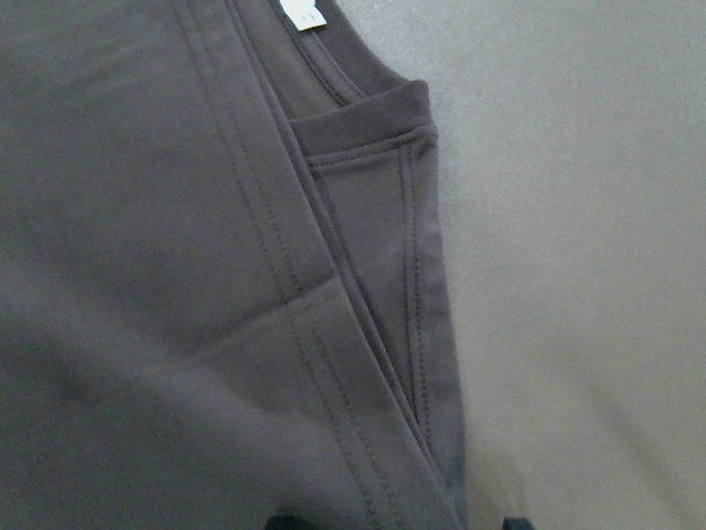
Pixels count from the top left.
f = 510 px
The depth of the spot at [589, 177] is 18.3 cm.
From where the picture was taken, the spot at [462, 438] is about 15.9 cm away.
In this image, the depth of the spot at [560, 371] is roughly 16.4 cm.
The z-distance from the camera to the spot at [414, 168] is 18.5 cm.
